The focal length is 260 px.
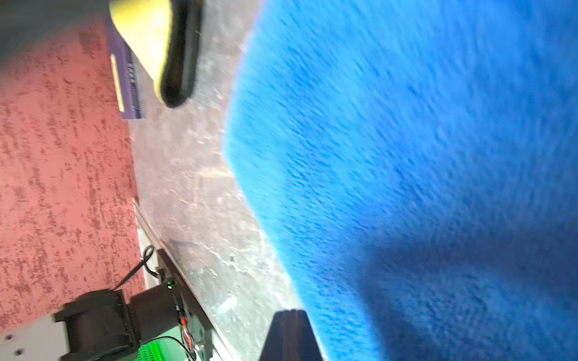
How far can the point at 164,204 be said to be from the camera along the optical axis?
0.414 meters

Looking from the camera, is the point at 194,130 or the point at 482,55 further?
the point at 194,130

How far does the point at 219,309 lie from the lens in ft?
0.994

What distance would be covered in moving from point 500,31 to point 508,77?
0.039ft

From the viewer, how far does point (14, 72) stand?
1.495 ft

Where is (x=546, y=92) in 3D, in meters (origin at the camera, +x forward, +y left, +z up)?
(0.069, -0.067, 0.022)

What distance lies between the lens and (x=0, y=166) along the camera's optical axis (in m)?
0.475

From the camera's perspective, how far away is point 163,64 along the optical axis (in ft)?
0.735

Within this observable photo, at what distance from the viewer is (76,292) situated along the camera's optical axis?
0.613 m

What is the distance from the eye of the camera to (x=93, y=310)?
319 millimetres

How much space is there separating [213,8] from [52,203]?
22.64 inches

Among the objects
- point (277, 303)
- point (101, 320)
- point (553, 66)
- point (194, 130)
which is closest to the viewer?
point (553, 66)

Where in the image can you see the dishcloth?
(443, 152)

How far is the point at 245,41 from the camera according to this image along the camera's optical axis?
0.574ft

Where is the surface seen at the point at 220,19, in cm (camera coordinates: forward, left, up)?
(19.5, 5.2, 11.3)

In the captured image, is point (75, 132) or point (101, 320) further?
point (75, 132)

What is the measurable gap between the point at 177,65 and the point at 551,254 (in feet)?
0.846

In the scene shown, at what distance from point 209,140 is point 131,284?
2.076ft
